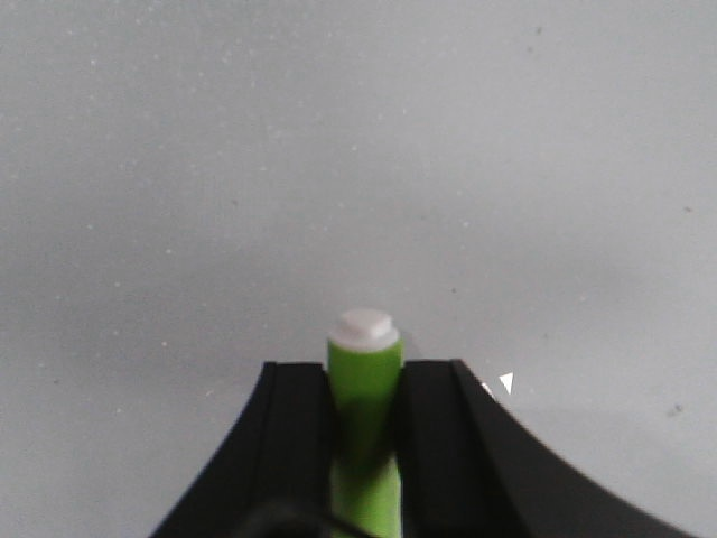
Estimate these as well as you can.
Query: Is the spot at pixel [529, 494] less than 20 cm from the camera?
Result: yes
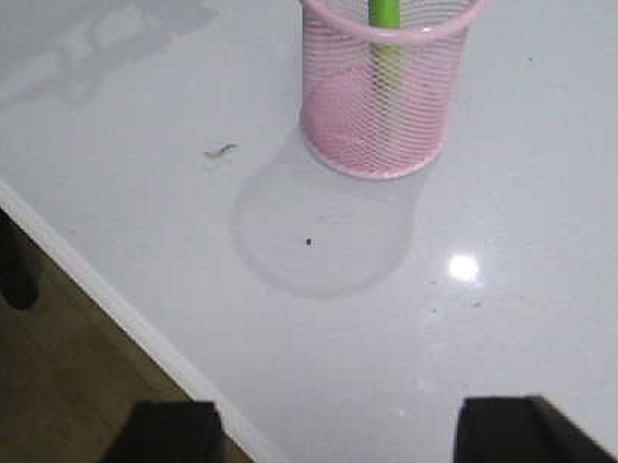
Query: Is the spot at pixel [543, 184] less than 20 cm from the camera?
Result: no
